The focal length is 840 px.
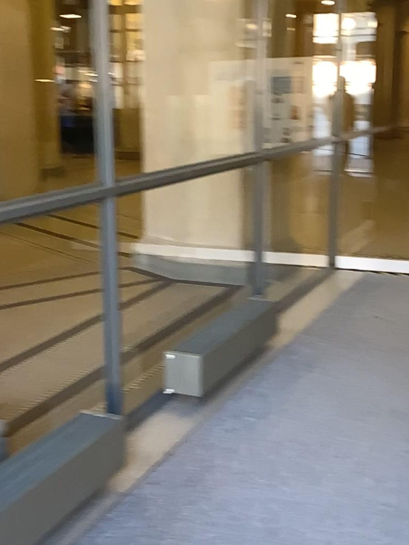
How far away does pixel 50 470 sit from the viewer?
9.57 feet

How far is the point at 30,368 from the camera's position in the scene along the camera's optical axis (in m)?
4.66

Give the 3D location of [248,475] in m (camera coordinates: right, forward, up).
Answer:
(0.18, 3.41, -0.82)

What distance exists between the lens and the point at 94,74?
3.43 metres

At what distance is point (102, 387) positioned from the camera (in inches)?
141

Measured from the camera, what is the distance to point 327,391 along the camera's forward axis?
4332mm

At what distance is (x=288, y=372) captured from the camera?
462 cm

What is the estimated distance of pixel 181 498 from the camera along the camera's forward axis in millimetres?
3216

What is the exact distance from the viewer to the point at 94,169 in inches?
138

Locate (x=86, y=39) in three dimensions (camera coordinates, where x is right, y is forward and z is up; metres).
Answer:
(-0.49, 3.46, 0.97)

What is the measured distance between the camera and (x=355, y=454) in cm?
358
